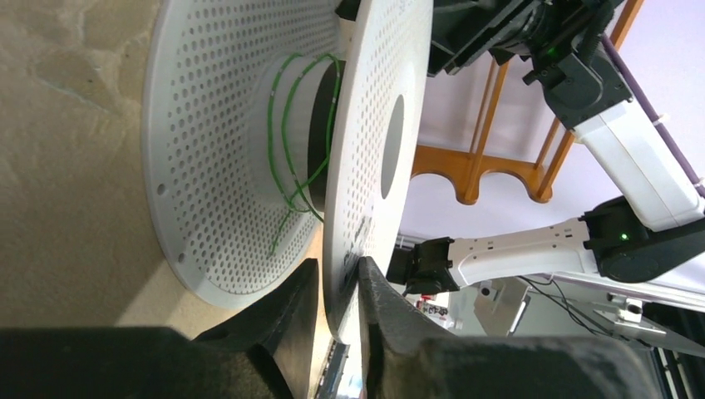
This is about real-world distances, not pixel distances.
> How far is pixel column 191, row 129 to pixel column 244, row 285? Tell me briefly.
Roughly 9.7 centimeters in a straight line.
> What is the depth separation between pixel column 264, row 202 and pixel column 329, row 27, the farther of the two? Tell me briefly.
4.5 centimeters behind.
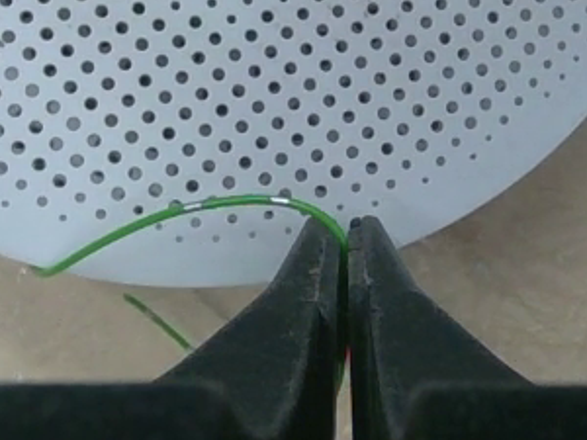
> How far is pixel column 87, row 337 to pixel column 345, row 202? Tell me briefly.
Roughly 9.3 centimeters in a straight line.
